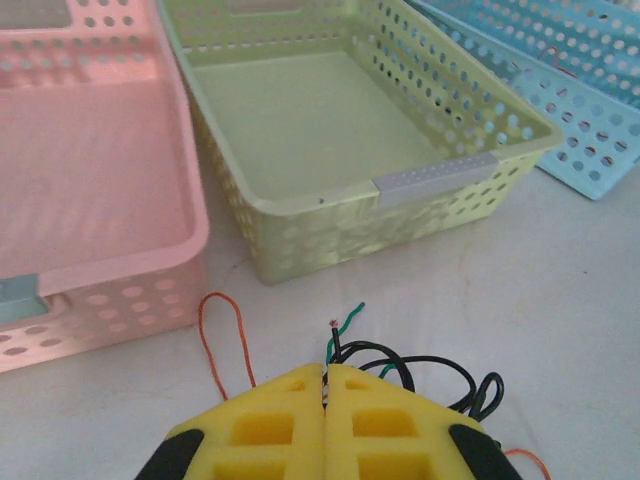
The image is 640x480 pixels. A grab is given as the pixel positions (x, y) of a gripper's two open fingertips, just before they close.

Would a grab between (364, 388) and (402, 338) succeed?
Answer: Yes

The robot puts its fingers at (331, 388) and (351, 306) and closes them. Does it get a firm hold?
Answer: No

